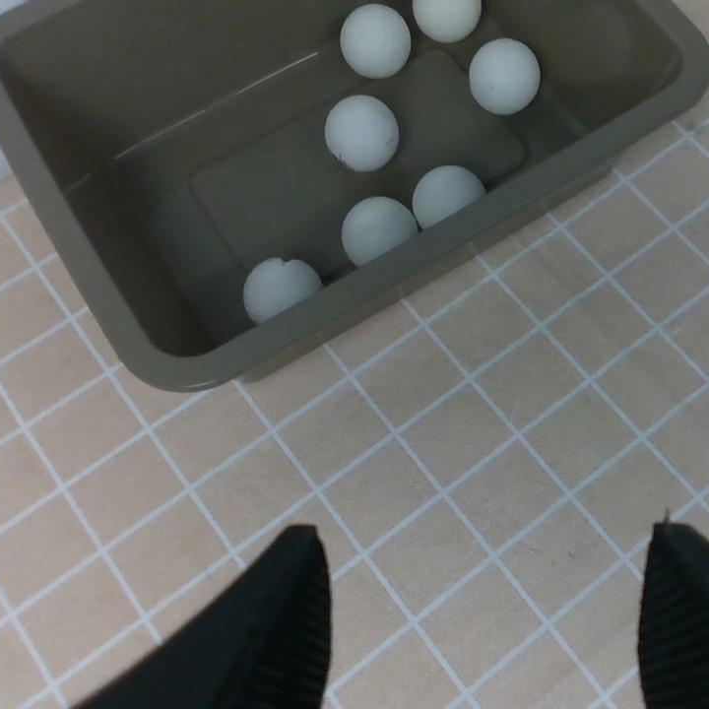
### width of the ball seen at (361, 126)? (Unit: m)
Roughly 0.040 m.

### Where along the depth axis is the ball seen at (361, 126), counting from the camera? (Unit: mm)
Roughly 471 mm.

